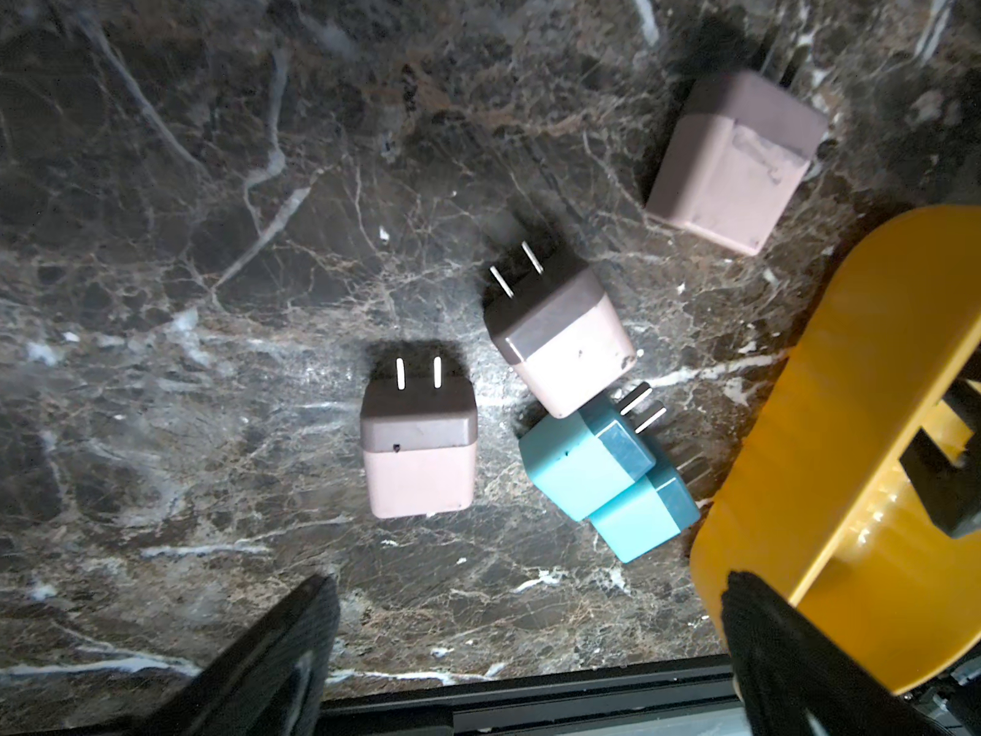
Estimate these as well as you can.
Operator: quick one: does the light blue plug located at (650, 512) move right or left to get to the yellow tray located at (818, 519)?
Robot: right
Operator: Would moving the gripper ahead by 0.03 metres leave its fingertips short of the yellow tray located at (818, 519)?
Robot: yes
